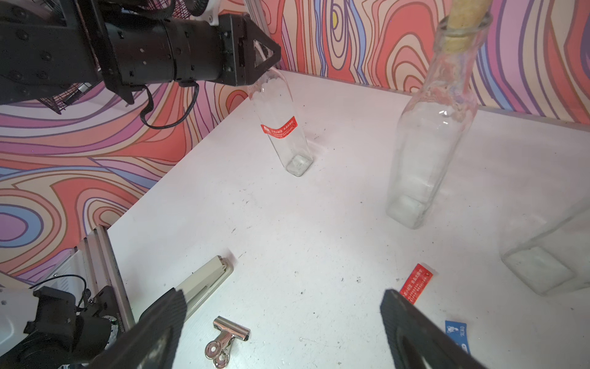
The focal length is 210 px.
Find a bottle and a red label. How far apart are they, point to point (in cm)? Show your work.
Bottle: pixel (437, 117), depth ~ 18.6 cm
Red label: pixel (279, 133), depth ~ 38.6 cm
Difference across the image ~ 15.1 cm
Depth difference = 38.6 - 18.6 = 20.0 cm
Straight-line distance = sqrt(difference across the image**2 + depth difference**2) = sqrt(15.1**2 + 20.0**2) = 25.1 cm
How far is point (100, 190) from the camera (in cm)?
55.5
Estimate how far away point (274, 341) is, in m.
0.304
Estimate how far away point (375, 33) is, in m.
0.478
